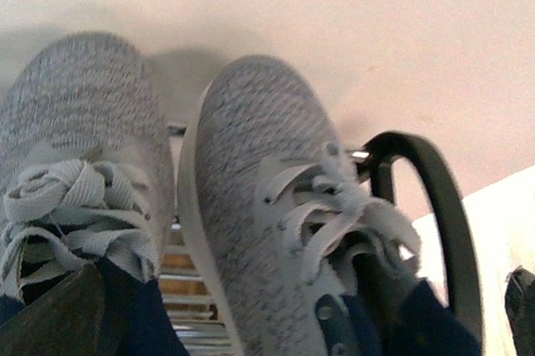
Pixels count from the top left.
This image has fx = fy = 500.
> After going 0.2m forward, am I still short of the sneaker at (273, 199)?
No
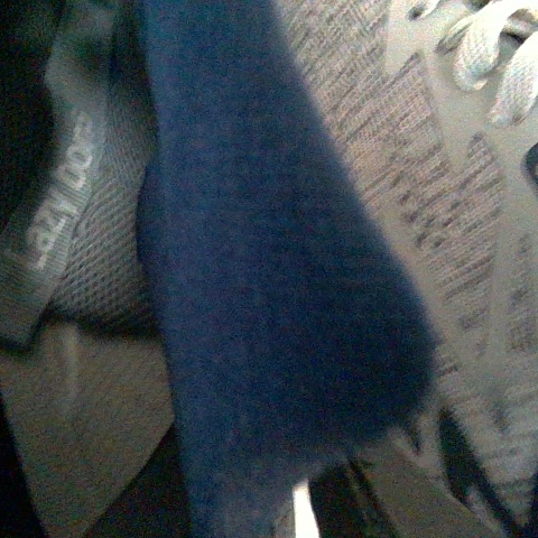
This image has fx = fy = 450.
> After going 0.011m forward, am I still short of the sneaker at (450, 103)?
Yes
